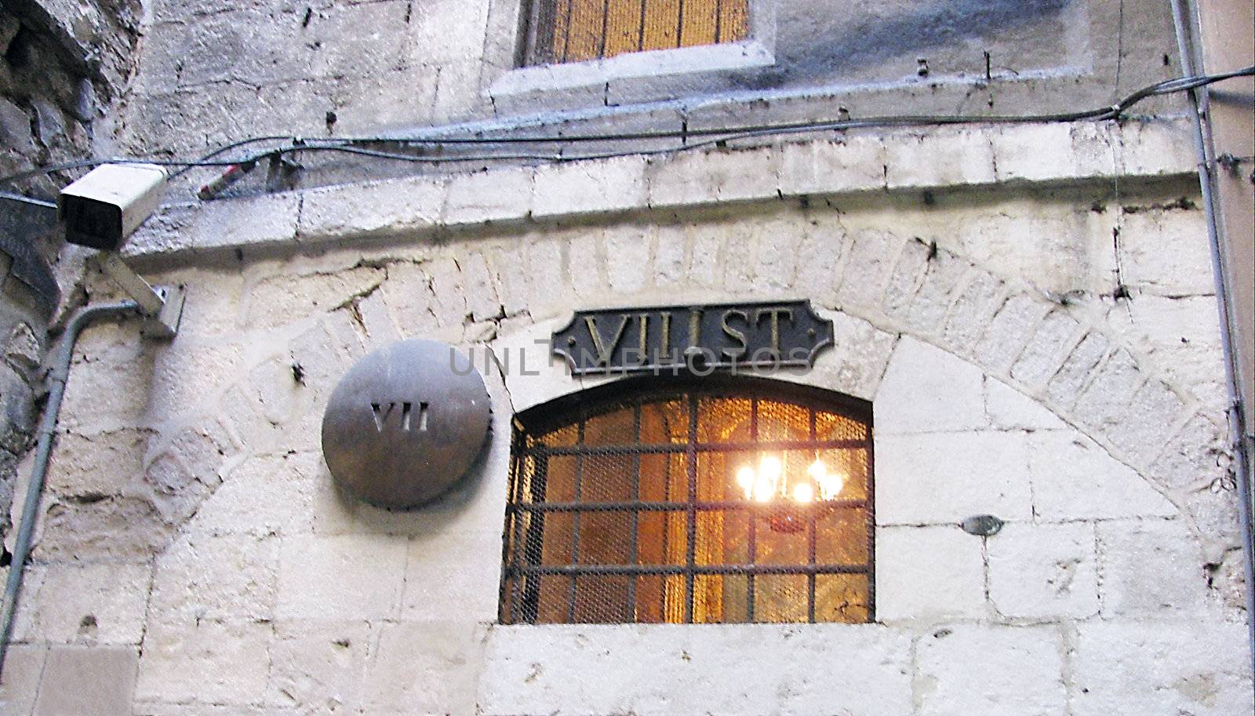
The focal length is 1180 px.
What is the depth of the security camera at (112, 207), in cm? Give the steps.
Endpoints: (57, 202), (160, 202)
Actual size: about 31.4 cm
Size in the image = 160 - 57 = 103 px
Depth = focal length * actual size / size in the image = 1180 * 31.4 / 103 = 359.7 cm
